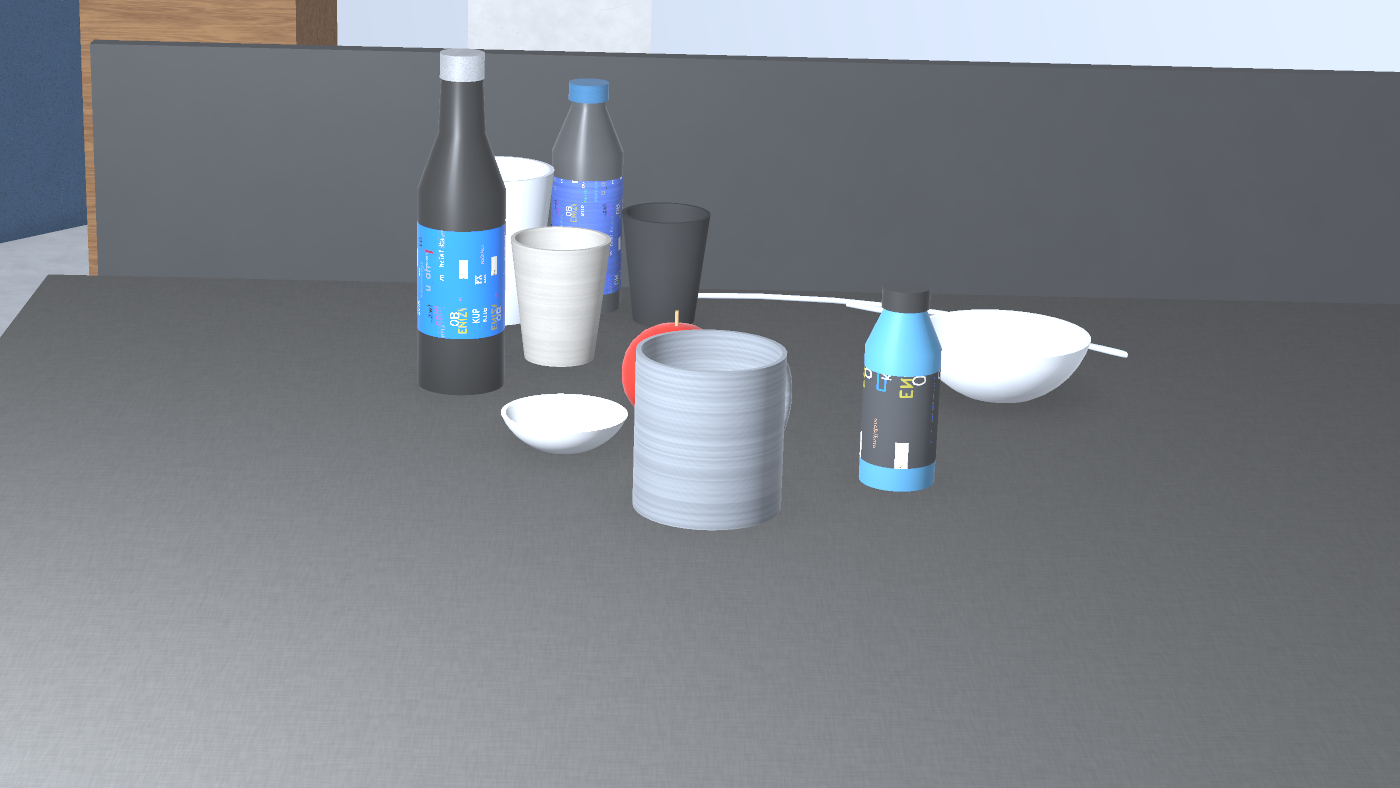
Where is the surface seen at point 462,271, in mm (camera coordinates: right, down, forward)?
(-160, -83, 1890)

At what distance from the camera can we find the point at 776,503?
1.70 m

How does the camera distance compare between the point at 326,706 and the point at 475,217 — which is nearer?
the point at 326,706

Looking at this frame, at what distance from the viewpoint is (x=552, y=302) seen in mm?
1967

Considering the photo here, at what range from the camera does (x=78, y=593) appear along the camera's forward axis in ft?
5.08

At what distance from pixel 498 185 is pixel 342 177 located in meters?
0.58

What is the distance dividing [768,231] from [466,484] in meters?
0.78

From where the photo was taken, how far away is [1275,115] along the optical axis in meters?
2.44

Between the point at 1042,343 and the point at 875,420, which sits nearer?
the point at 875,420

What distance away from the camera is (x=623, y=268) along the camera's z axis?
2.47 meters

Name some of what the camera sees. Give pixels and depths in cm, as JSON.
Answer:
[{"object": "bowl", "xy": [1011, 341], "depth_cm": 200.2}]

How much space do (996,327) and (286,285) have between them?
55.9 cm

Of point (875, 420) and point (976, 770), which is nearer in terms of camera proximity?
point (976, 770)

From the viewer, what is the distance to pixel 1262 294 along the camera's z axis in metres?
2.49

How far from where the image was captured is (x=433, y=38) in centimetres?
574.6

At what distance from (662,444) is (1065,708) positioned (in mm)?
339

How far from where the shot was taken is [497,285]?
1.91 metres

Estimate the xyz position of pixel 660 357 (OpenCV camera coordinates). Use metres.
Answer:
(-0.024, -0.022, 1.722)
